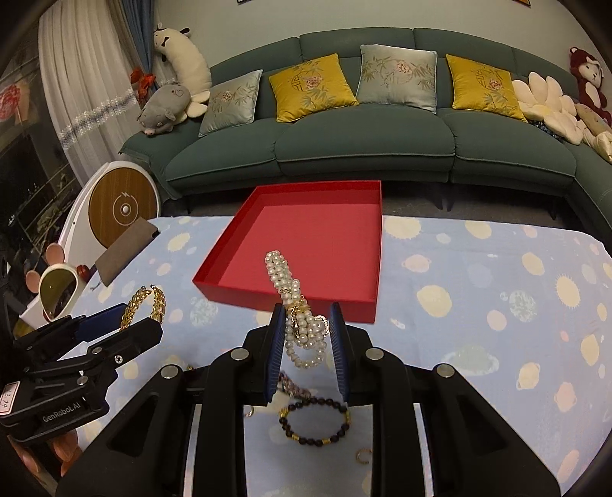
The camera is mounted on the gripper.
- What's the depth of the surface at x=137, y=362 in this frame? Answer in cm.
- Approx. 26.0 centimetres.
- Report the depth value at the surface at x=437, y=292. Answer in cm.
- Approx. 26.0 centimetres.
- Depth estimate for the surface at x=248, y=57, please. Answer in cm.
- Approx. 116.5 centimetres.
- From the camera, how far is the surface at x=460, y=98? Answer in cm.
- Approx. 78.8 centimetres.
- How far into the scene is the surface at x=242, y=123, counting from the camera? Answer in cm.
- Approx. 115.6 centimetres.
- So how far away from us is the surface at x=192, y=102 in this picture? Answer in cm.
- Approx. 122.4 centimetres.
